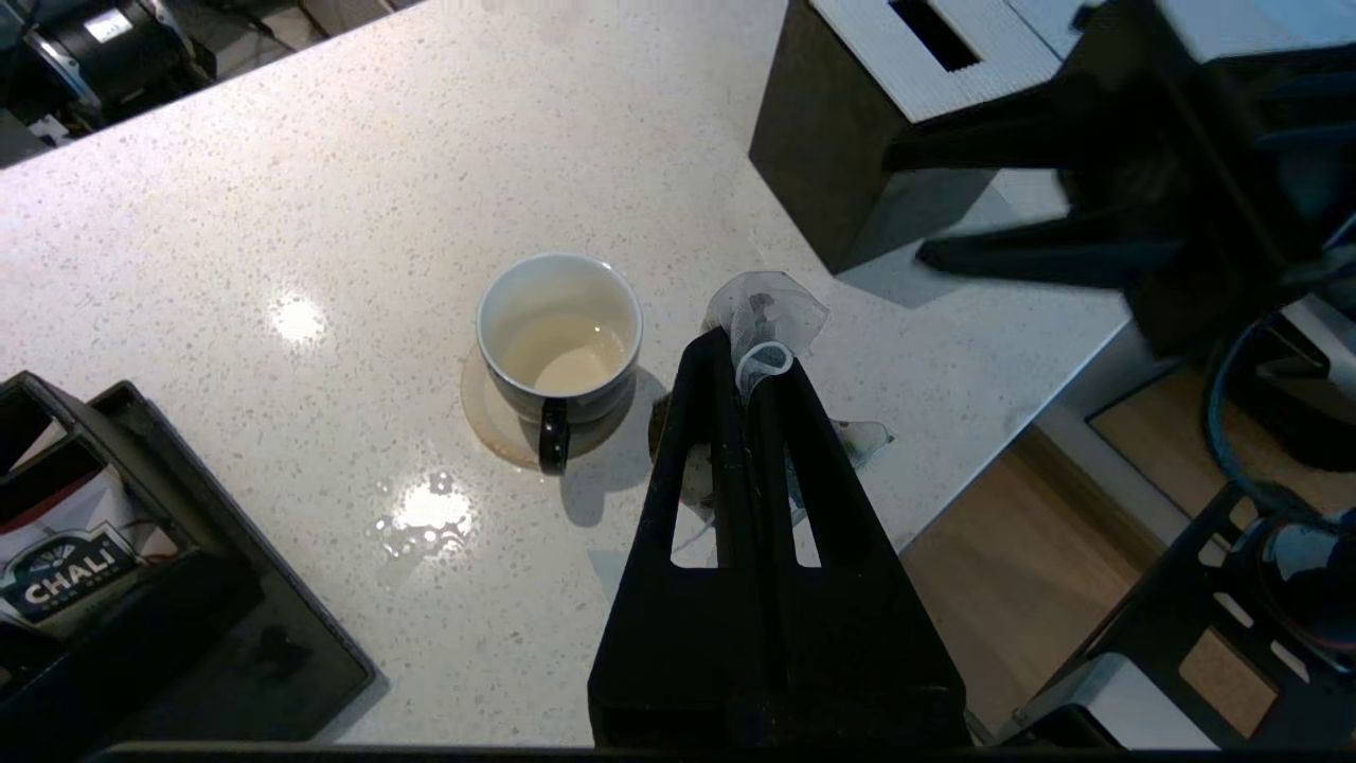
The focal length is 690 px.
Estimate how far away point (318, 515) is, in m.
0.41
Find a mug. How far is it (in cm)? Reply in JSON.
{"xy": [557, 314], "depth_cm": 41.1}
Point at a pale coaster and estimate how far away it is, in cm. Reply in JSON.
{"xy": [505, 432], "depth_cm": 44.3}
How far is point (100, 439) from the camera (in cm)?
33.7
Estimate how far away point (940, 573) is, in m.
1.28
